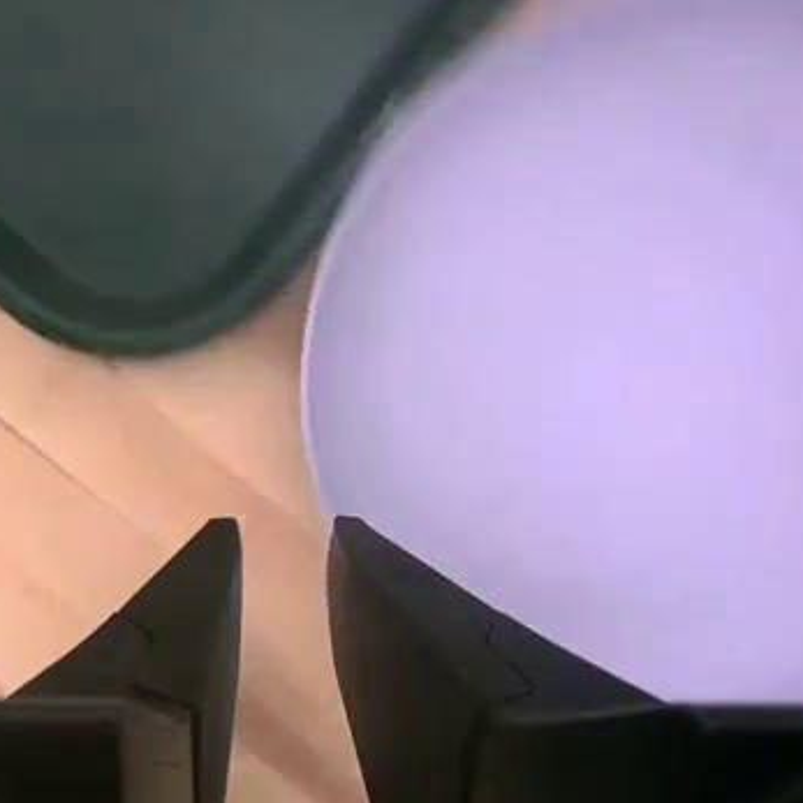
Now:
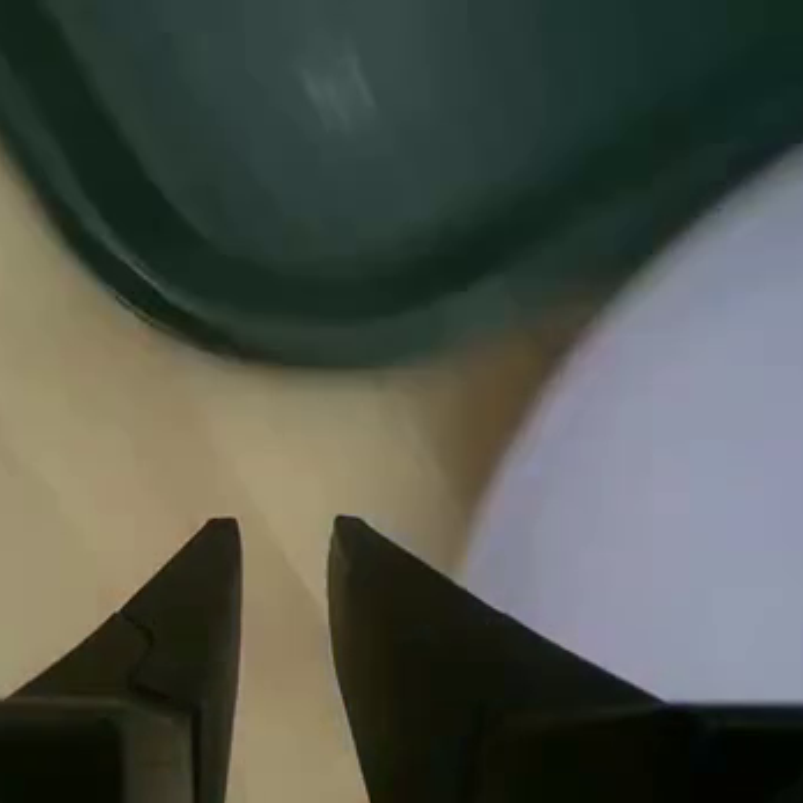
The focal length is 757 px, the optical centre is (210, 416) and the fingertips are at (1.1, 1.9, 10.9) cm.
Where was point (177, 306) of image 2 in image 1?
[97, 338]
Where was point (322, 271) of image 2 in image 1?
[182, 285]
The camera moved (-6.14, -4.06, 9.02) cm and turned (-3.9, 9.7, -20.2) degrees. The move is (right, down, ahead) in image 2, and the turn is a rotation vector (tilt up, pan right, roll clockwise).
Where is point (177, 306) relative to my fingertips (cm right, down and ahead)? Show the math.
Same point in image 1: (97, 338)
Lens distortion: small
With the camera's turn undone = (97, 338) rotated by (3.9, -9.7, 20.2) degrees = (7, 223)
Shift in x = 7 - 177 = -170 px
Pixels from centre = 7 - 210 = -203 px
Depth = (focal length * move right - pixels from centre * move ahead) / shift = (757 * (-6.14) - (-203) * 9.02) / (-170) = (-4647.98 - (-1831.06)) / (-170) = -2816.92 / (-170) = 16.6 cm
Right of the camera = (x - centre x) * depth / focal length = (177 - 210) * 16.6 / 757 = -0.7 cm
Down from the camera = (y - centre y) * depth / focal length = (306 - 416) * 16.6 / 757 = -2.4 cm
From the fingertips = (right, down, depth) - fingertips = (-0.7, -2.4, 16.6) - (1.1, 1.9, 10.9) = (-1.8, -4.3, 5.7) cm
Between the fingers? no
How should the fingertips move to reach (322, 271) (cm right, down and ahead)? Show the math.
Same point in image 1: (182, 285)
Lens distortion: small
With the camera's turn undone = (182, 285) rotated by (3.9, -9.7, 20.2) degrees = (111, 205)
Shift in x = 111 - 322 = -211 px
Pixels from centre = 111 - 210 = -99 px
Depth = (focal length * move right - pixels from centre * move ahead) / shift = (757 * (-6.14) - (-99) * 9.02) / (-211) = (-4647.98 - (-892.98)) / (-211) = -3755 / (-211) = 17.8 cm
Right of the camera = (x - centre x) * depth / focal length = (322 - 210) * 17.8 / 757 = 2.6 cm
Down from the camera = (y - centre y) * depth / focal length = (271 - 416) * 17.8 / 757 = -3.4 cm
From the fingertips = (right, down, depth) - fingertips = (2.6, -3.4, 17.8) - (1.1, 1.9, 10.9) = (1.5, -5.3, 6.9) cm
Between the fingers? no
